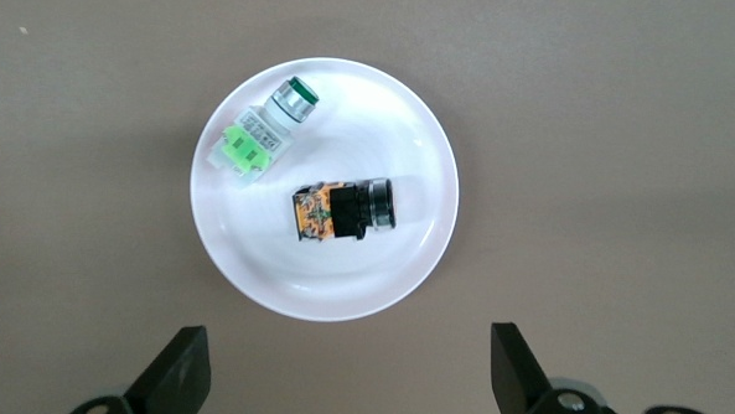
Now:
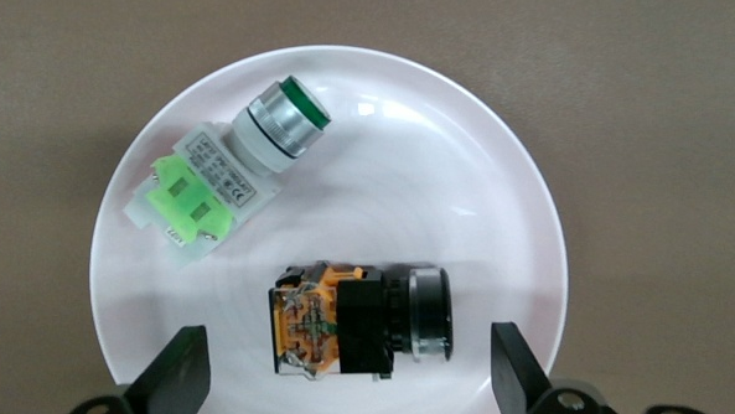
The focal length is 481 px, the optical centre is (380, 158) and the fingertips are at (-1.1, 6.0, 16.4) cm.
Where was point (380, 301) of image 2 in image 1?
[353, 197]
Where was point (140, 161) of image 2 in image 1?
[213, 131]
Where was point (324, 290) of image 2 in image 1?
[322, 193]
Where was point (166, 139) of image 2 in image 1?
[227, 117]
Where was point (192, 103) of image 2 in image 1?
[240, 96]
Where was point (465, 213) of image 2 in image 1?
[402, 149]
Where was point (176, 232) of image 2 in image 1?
[238, 168]
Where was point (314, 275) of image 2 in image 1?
[316, 187]
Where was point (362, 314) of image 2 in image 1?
[344, 204]
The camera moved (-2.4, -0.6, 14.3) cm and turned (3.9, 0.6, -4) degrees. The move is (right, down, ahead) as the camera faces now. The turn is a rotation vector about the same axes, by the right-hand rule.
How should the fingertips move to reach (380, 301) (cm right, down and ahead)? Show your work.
Same point in image 1: (353, 197)
Lens distortion: small
Without the rotation = (353, 197) rotated by (-3.9, -0.6, 4) degrees = (344, 228)
Disparity in y = 228 - 301 = -73 px
Pixels from centre = 228 - 158 = 70 px
Depth = (focal length · move down - pixels from centre · move ahead) / disparity = (481 · (-0.6) - 70 · 14.3) / (-73) = (-288.6 - 1001) / (-73) = -1289.6 / (-73) = 17.7 cm
Right of the camera = (x - centre x) · depth / focal length = (380 - 380) · 17.7 / 481 = 0.0 cm
Down from the camera = (y - centre y) · depth / focal length = (301 - 158) · 17.7 / 481 = 5.3 cm
From the fingertips = (right, down, depth) - fingertips = (0.0, 5.3, 17.7) - (-1.1, 6.0, 16.4) = (1.1, -0.7, 1.3) cm
If I closed now, would that point be between the fingertips? maybe
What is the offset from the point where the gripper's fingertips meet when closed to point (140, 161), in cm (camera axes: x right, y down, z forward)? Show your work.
Same point in image 1: (213, 131)
Lens distortion: small
Without the rotation = (213, 131) rotated by (-3.9, -0.6, 4) degrees = (209, 152)
Disparity in x = 209 - 140 = 69 px
Pixels from centre = 209 - 380 = -171 px
Depth = (focal length · move right - pixels from centre · move ahead) / disparity = (481 · (-2.4) - (-171) · 14.3) / 69 = (-1154.4 - (-2445.3)) / 69 = 1290.9 / 69 = 18.7 cm
Right of the camera = (x - centre x) · depth / focal length = (140 - 380) · 18.7 / 481 = -9.3 cm
Down from the camera = (y - centre y) · depth / focal length = (161 - 158) · 18.7 / 481 = 0.1 cm
From the fingertips = (right, down, depth) - fingertips = (-9.3, 0.1, 18.7) - (-1.1, 6.0, 16.4) = (-8.2, -5.9, 2.3) cm
If I closed now, would that point be between the fingertips? no
